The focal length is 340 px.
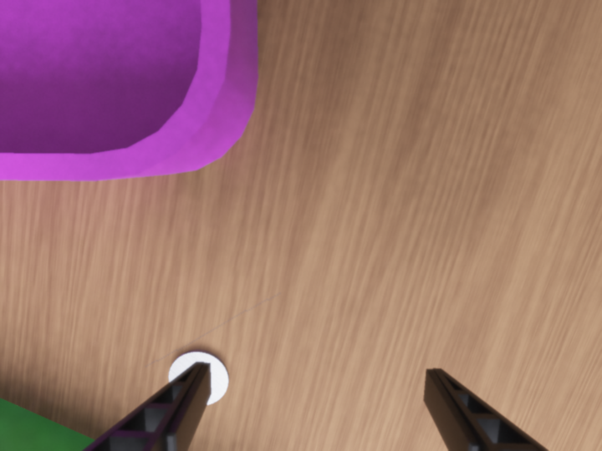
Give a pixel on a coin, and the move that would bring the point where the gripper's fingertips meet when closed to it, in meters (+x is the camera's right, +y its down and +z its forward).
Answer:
(217, 370), offset (-0.039, 0.014, 0.039)

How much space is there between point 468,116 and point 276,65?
0.235ft

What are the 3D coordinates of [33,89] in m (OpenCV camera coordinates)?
(-0.095, -0.048, 0.120)

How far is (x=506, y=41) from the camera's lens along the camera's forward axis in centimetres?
11.8

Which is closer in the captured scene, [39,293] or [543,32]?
[543,32]

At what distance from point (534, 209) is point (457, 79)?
5.7cm

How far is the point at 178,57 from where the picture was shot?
117mm

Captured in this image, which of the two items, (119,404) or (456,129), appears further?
(119,404)

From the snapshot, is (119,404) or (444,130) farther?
(119,404)

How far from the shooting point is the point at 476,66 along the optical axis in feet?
0.391

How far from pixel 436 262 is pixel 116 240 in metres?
0.125

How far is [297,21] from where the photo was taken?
0.117m

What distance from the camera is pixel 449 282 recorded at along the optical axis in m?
0.134

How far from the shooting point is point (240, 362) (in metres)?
0.142

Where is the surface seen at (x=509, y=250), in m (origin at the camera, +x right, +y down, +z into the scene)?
(0.081, 0.010, 0.131)

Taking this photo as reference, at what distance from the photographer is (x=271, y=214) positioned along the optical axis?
0.427 ft

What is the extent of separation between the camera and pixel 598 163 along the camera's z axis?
0.125 meters

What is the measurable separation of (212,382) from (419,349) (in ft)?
0.285
